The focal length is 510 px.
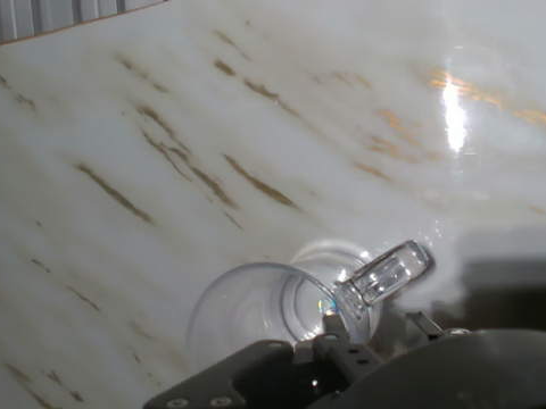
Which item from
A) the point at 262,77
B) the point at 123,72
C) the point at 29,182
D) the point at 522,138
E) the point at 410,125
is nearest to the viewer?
the point at 522,138

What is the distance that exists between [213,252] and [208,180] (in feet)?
0.187

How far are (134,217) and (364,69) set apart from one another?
0.218 meters

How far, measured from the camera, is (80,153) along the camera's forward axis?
17.55 inches

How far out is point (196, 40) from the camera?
0.402 metres

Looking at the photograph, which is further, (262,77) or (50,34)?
(50,34)

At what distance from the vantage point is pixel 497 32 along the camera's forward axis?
12.77 inches

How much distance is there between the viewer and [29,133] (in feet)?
1.526

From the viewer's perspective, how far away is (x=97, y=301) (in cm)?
44.5

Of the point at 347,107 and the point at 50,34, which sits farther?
the point at 50,34

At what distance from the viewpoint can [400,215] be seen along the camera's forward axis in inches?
13.80

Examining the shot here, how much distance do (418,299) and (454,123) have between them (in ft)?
0.396

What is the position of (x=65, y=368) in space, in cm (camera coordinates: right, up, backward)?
(-18.3, -14.5, -46.0)

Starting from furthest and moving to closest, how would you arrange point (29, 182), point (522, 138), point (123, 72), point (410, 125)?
point (29, 182), point (123, 72), point (410, 125), point (522, 138)

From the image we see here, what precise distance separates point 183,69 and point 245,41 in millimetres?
55

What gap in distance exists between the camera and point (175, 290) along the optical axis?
1.369 ft

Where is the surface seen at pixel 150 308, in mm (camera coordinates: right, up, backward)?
(-100, -85, -426)

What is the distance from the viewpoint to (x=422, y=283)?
34.7 cm

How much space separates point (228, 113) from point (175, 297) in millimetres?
153

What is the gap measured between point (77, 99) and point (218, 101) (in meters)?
0.133

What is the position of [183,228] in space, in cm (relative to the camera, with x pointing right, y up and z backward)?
(-7.1, -2.0, -41.3)

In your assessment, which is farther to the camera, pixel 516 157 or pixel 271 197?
pixel 271 197

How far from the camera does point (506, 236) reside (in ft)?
1.074
